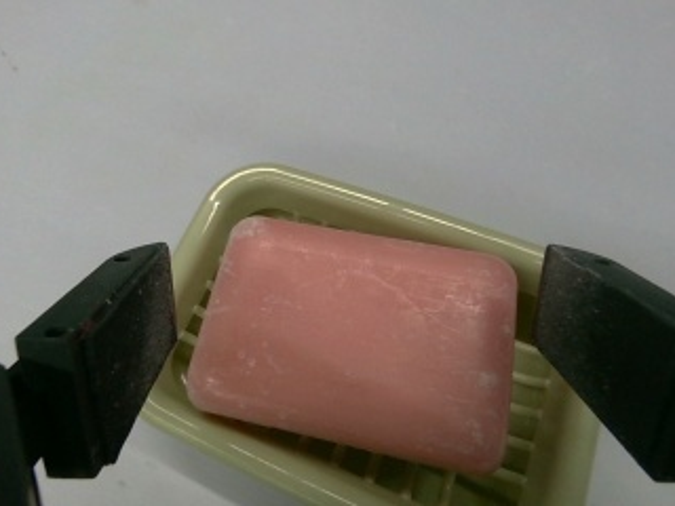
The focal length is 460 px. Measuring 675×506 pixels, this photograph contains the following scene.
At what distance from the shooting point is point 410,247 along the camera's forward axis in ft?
0.382

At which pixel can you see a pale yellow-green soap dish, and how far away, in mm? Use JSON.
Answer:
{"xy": [292, 190], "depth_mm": 142}

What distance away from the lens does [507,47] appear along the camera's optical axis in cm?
19.7

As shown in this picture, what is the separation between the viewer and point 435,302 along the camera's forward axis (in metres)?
0.109

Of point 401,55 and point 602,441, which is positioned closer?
point 602,441

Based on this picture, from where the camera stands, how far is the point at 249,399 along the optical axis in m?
0.104

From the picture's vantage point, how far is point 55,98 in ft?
0.664

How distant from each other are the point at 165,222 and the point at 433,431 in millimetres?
125

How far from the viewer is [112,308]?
0.069 metres

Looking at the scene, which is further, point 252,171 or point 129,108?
point 129,108

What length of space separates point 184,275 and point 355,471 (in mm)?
71

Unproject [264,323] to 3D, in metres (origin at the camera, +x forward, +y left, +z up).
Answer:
(0.109, 0.017, -0.017)

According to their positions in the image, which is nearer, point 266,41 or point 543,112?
point 543,112

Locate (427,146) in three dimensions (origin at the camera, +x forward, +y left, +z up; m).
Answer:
(0.181, -0.035, 0.042)

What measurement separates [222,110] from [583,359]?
0.540ft

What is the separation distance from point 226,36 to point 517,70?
12.9cm

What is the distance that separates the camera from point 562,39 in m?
0.197

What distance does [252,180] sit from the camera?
14.2 centimetres
